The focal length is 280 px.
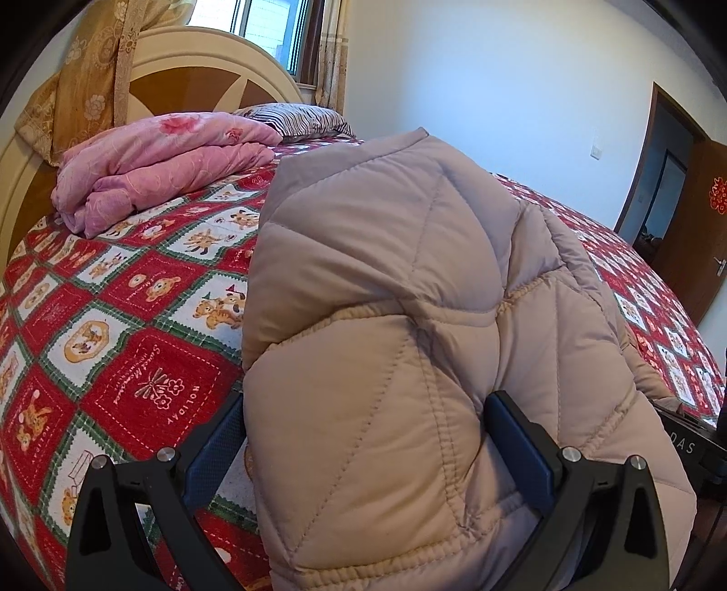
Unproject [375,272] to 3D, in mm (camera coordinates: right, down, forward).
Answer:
(3, -14, 95)

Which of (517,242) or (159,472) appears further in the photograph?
(517,242)

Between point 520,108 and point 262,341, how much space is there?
2.35 meters

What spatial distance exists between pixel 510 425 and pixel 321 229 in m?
0.10

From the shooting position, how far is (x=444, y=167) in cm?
11.6

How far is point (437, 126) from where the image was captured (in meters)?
1.72

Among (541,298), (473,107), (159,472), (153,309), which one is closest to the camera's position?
(159,472)

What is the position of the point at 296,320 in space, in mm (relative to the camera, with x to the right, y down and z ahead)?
(-26, 3, 100)

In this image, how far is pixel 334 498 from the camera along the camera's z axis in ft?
0.23

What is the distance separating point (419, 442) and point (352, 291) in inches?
2.16

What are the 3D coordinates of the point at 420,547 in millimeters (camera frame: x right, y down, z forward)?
(17, 72, 63)

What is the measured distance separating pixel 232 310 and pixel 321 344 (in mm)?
151

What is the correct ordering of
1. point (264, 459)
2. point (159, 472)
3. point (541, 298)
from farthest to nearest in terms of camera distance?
point (541, 298)
point (264, 459)
point (159, 472)

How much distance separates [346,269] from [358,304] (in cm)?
1.3

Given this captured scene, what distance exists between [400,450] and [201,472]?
6.2 centimetres

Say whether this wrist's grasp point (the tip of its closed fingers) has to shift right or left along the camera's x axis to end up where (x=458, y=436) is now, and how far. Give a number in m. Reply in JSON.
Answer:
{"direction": "right", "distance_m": 0.033}

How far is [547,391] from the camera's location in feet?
0.33

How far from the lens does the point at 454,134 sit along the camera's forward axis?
173.1 cm

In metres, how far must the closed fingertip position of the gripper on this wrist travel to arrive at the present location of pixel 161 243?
0.31

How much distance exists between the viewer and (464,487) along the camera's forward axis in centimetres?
8.0

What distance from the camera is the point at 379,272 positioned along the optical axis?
95mm

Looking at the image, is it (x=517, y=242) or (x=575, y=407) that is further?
(x=517, y=242)

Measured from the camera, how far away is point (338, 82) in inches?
54.03

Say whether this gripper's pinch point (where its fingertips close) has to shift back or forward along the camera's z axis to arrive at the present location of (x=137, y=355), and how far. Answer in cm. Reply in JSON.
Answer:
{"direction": "forward", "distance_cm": 2.2}

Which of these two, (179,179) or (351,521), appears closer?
(351,521)

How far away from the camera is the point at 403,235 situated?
10.2 centimetres

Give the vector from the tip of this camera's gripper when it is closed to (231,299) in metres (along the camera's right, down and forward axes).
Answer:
(-0.114, -0.047, 0.089)
